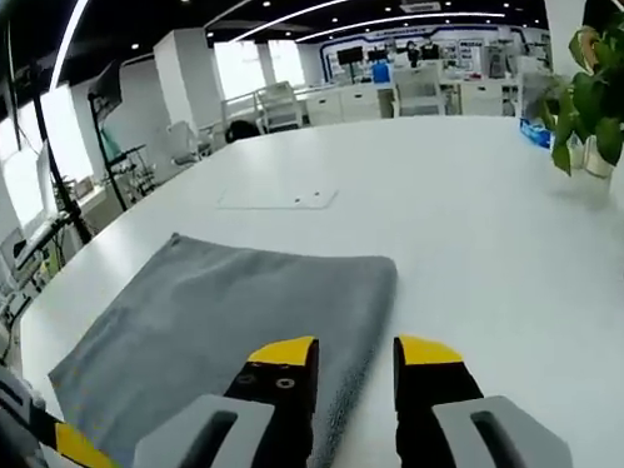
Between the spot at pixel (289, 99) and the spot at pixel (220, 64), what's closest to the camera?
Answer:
The spot at pixel (289, 99)
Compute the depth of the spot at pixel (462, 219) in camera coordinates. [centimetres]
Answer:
About 28 cm
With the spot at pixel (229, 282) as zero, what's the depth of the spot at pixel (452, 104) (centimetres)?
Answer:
About 174 cm
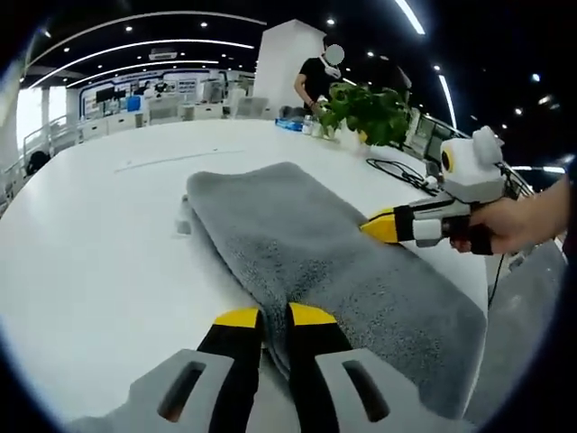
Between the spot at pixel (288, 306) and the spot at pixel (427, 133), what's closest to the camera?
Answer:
The spot at pixel (288, 306)
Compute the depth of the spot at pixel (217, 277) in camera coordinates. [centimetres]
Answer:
About 14 cm
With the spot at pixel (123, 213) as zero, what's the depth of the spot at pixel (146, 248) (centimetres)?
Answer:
About -3 cm
